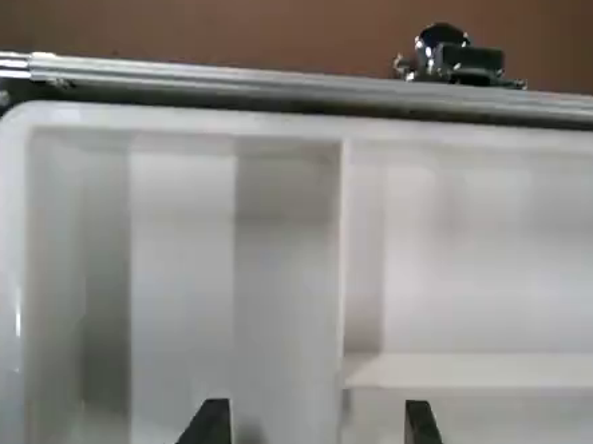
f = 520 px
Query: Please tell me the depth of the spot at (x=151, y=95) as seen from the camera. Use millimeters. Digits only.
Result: 134
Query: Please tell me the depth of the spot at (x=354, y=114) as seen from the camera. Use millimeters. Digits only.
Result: 143
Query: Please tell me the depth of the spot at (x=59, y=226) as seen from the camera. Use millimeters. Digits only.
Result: 159
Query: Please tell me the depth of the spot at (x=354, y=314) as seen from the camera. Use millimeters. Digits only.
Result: 187
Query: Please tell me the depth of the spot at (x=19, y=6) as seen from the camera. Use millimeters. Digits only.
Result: 249
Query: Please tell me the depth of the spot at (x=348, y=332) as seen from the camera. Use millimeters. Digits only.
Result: 186
